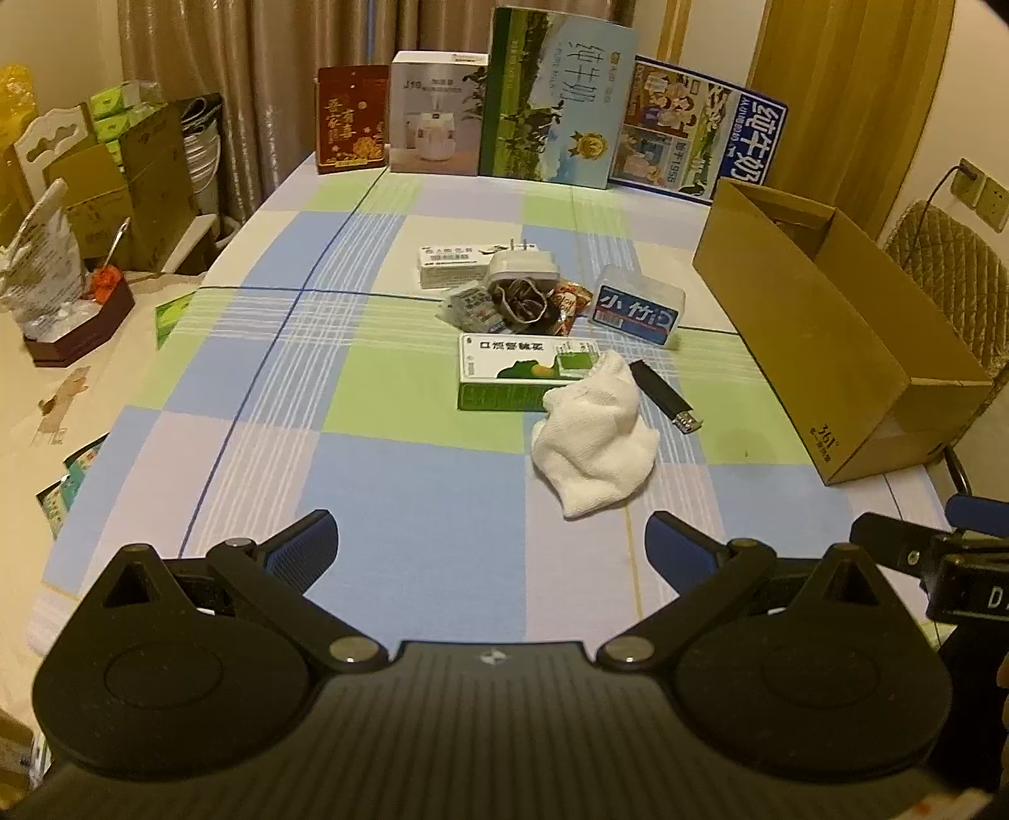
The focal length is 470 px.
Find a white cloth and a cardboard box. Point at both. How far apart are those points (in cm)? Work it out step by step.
White cloth: pixel (593, 448), depth ≈ 29.4 cm
Cardboard box: pixel (874, 380), depth ≈ 27.4 cm
Difference in the image plane ≈ 23.3 cm
Depth difference = 29.4 - 27.4 = 2.0 cm
Total distance = √(difference in the image plane² + depth difference²) = √(23.3² + 2.0²) = 23.4 cm
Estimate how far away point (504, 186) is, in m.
0.641
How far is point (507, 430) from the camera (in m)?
0.348
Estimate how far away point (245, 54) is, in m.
1.074
